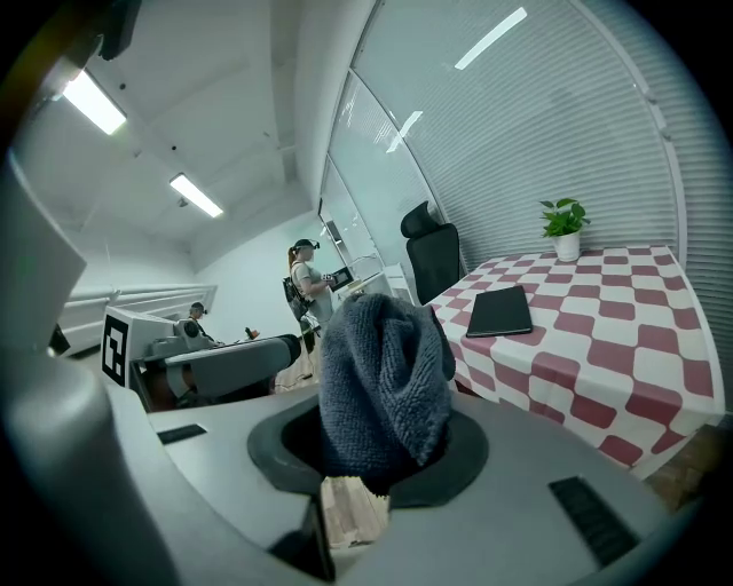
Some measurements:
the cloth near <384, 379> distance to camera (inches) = 2.6
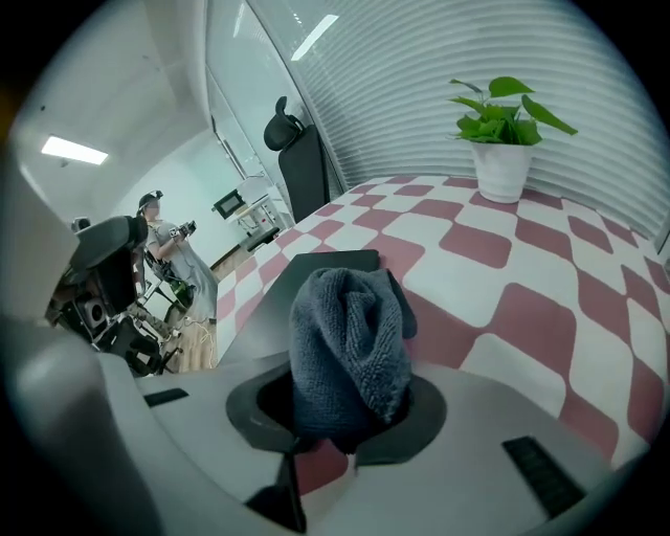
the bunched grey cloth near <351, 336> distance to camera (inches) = 2.7
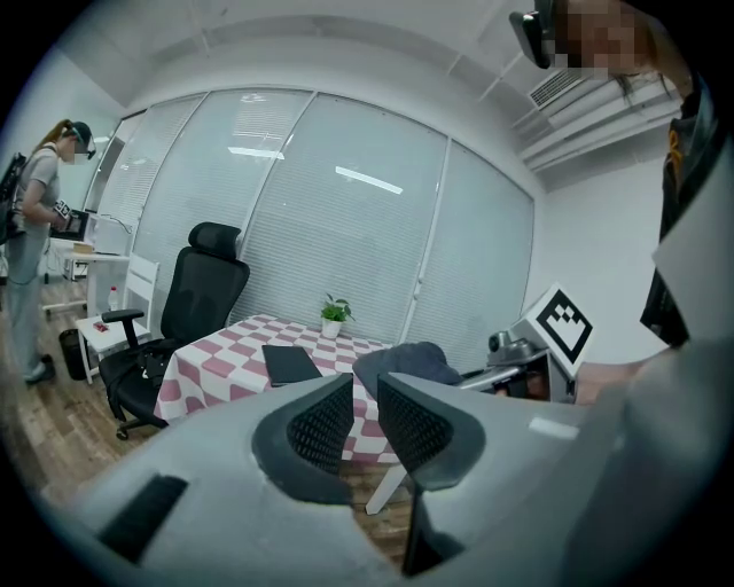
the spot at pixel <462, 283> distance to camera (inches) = 44.3
